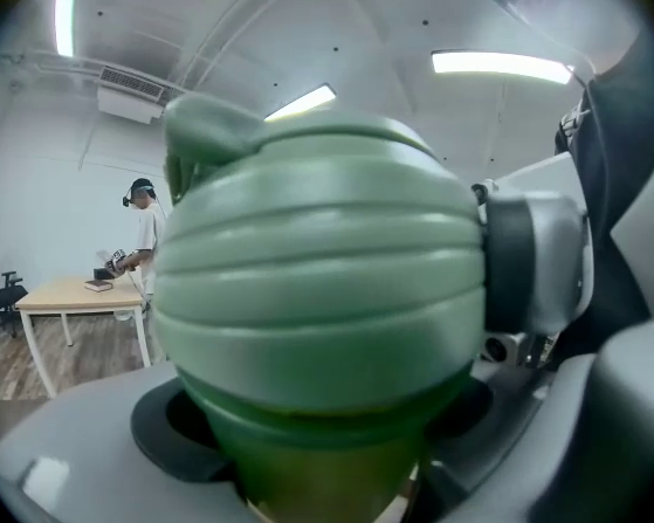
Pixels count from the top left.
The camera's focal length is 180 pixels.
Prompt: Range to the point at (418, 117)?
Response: Approximately 241.0cm.

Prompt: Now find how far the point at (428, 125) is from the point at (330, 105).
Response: Roughly 182.8cm.

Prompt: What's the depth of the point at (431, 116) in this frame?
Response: It's 230.1cm away.

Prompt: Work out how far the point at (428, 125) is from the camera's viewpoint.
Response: The point at (428, 125) sits about 253.0cm away.

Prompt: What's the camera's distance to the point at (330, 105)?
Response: Close to 243.4cm.

